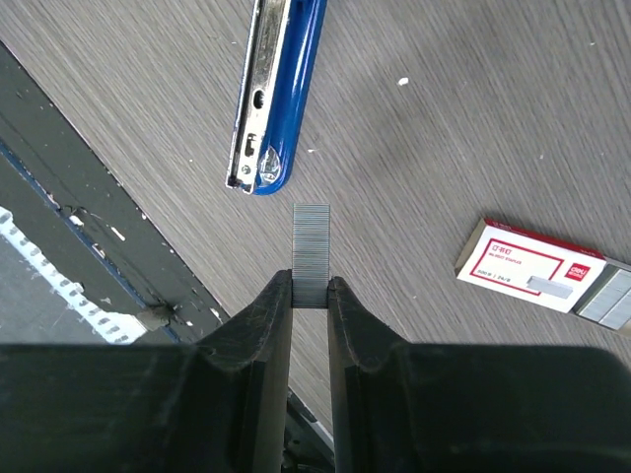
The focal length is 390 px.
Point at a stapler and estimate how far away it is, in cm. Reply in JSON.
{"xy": [286, 27], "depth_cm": 17.6}
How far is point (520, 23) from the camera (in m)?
0.174
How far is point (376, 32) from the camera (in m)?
0.188
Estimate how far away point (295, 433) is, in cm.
34.1
